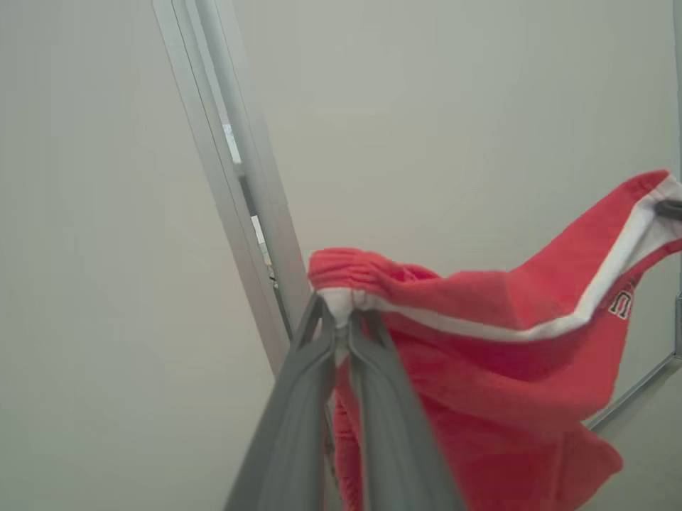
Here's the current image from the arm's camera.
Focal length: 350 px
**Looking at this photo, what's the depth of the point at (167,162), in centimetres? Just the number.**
34.1

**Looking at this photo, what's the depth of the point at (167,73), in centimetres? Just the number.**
33.5

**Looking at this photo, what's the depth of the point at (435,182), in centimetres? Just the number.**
48.8

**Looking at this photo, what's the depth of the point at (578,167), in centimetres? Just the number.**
60.4

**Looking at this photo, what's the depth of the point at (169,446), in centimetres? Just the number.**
35.4

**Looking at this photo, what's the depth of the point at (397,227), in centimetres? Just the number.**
47.0

